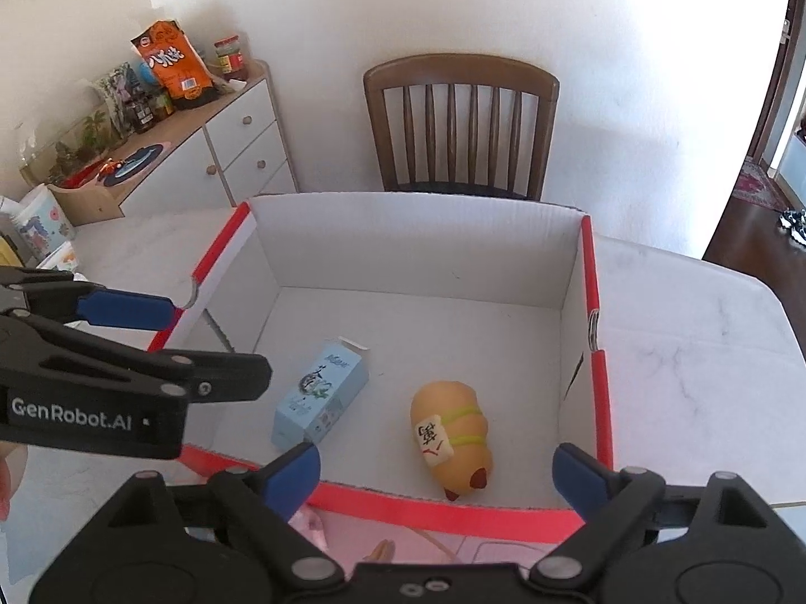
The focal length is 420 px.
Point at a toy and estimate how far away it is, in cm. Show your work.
Pixel: (448, 422)
Edge pixels: (432, 382), (475, 489)
Size in pixels = sqrt((475 - 432)^2 + (489 - 382)^2) = 115 px
Physical size ≈ 7.6 cm
Distance = focal length * physical size / size in pixels = 420 * 7.6 / 115 = 27.8 cm
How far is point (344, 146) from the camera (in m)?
1.063
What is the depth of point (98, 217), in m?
0.540
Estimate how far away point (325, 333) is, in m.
0.366
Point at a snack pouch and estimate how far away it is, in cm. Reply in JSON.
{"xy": [166, 49], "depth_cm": 60.6}
